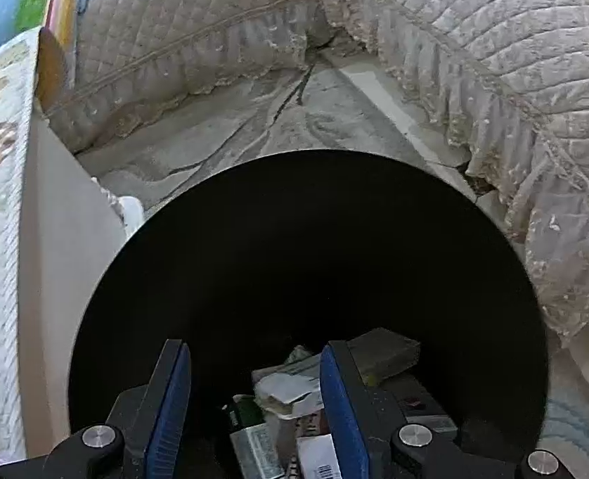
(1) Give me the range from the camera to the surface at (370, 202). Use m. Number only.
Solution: 0.210
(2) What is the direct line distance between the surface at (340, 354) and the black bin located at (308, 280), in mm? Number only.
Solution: 151
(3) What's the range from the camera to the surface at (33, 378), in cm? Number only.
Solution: 17.7
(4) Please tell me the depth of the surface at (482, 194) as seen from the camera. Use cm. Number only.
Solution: 72.6
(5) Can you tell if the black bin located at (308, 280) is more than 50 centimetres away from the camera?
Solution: no
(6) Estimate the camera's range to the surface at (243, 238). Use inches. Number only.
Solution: 9.0
